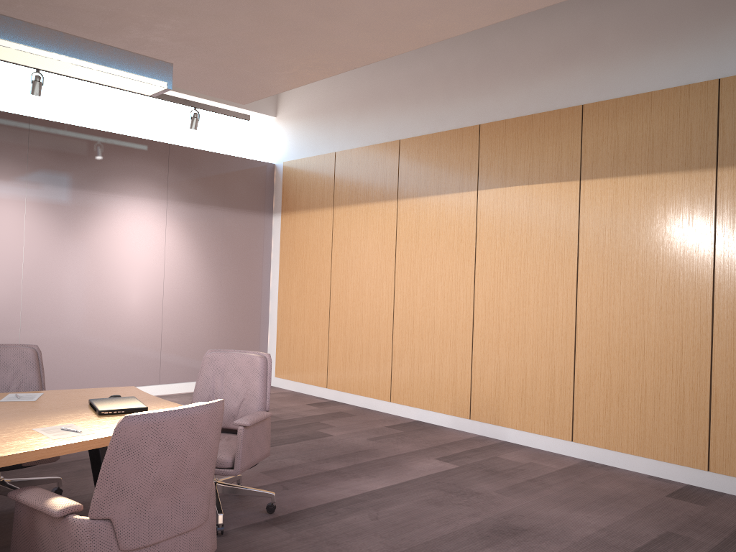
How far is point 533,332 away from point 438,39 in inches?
109

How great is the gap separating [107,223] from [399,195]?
3.32 m

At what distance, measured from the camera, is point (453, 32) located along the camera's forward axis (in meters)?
4.20

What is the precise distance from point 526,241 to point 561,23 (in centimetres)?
197

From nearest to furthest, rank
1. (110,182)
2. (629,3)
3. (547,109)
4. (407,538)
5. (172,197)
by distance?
(407,538) → (629,3) → (547,109) → (110,182) → (172,197)

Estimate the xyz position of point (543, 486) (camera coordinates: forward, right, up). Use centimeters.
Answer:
(461, 127, -152)

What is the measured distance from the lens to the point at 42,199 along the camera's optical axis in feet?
22.1

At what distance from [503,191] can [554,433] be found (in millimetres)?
2268

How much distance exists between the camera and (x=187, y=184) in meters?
7.89

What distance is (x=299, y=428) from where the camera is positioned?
20.3ft

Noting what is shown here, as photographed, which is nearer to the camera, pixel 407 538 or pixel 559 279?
pixel 407 538

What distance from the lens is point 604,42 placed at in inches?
213

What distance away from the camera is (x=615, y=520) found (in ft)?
13.0

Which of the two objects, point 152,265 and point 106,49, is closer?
point 106,49

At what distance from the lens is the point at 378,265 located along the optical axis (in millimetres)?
7252

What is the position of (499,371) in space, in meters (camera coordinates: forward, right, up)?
(6.03, 1.24, -0.90)

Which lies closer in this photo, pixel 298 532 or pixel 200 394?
pixel 298 532

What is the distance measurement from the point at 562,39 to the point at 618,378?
3000 mm

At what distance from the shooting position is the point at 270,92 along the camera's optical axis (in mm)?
5671

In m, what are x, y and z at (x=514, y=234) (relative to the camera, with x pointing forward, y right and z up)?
(5.96, 1.38, 0.39)

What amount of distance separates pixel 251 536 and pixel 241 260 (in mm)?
5290

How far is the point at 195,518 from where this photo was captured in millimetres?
2382

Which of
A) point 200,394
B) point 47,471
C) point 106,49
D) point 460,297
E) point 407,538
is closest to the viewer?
point 106,49
